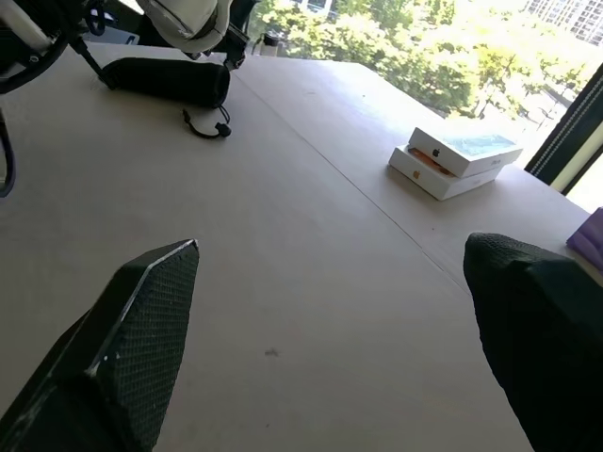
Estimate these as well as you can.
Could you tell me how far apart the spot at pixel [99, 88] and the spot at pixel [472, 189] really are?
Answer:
20.2 in
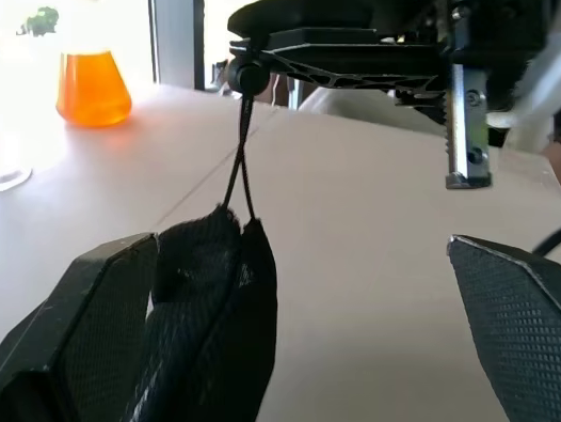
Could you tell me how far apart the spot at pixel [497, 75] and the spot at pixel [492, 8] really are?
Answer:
0.9 in
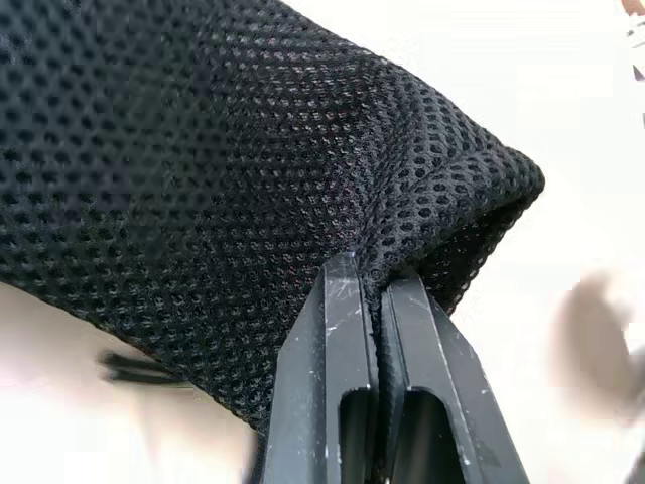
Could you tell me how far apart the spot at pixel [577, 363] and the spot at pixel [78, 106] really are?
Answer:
12.2 in
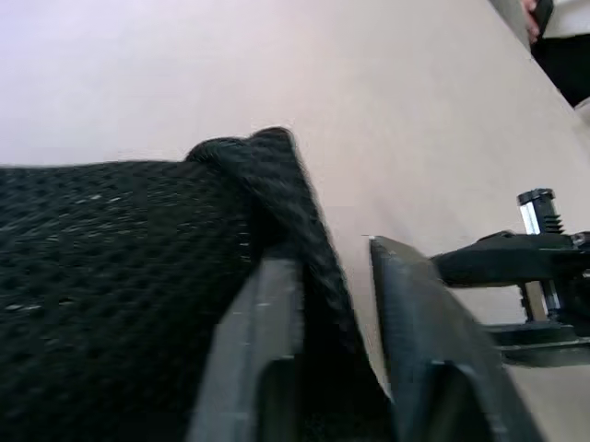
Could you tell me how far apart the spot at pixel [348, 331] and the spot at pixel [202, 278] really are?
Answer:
1.3 in
